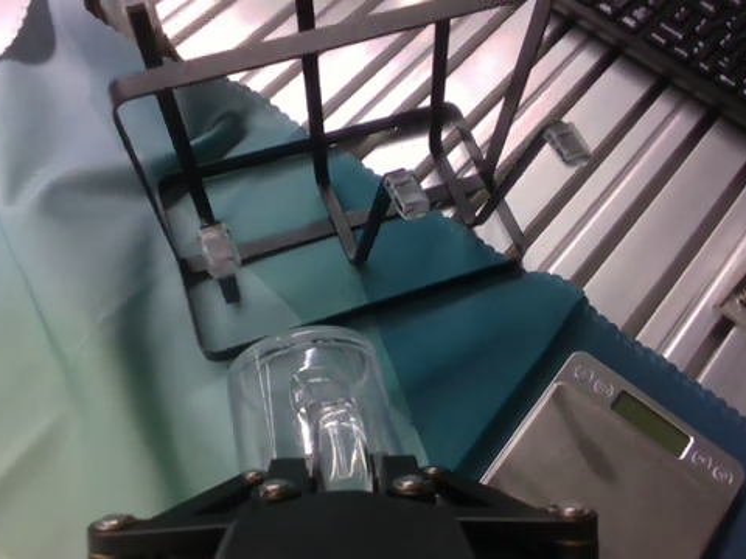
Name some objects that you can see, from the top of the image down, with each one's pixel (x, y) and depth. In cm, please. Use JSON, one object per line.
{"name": "black metal rack", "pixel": [471, 185], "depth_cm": 44.9}
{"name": "silver digital scale", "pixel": [658, 488], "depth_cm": 36.2}

